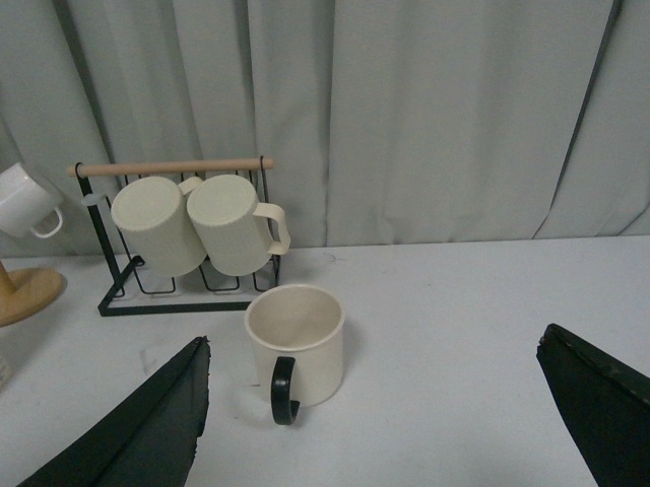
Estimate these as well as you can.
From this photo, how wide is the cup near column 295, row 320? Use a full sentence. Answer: The real-world width of the cup near column 295, row 320 is close to 3.2 in.
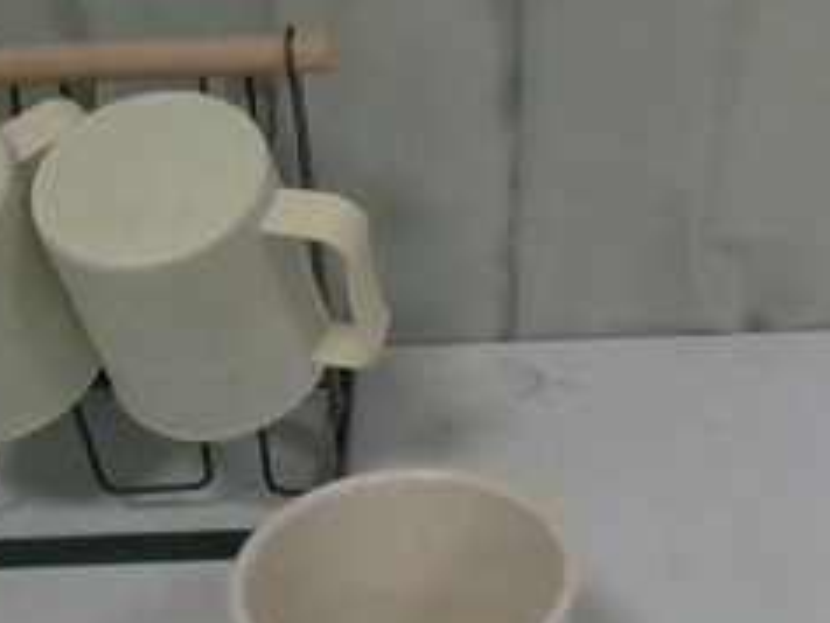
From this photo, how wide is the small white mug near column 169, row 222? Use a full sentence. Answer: The real-world width of the small white mug near column 169, row 222 is close to 3.5 in.
